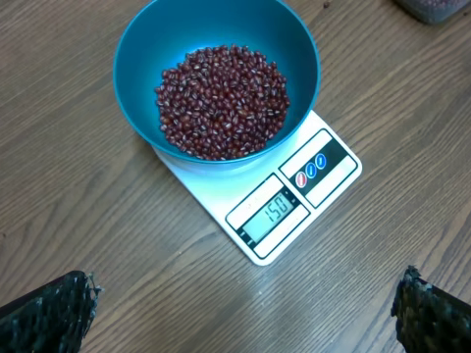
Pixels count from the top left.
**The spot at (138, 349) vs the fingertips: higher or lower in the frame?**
Lower.

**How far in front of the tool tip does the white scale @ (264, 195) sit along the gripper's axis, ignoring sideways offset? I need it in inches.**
7.9 in.

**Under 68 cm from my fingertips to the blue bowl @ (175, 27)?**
Yep.

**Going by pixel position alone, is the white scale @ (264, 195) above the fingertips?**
Yep.

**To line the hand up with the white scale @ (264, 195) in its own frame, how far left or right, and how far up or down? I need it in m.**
Right by 0.016 m, then down by 0.081 m.

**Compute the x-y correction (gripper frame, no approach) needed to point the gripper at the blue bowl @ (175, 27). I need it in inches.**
Left by 2.7 in, then up by 2.6 in.

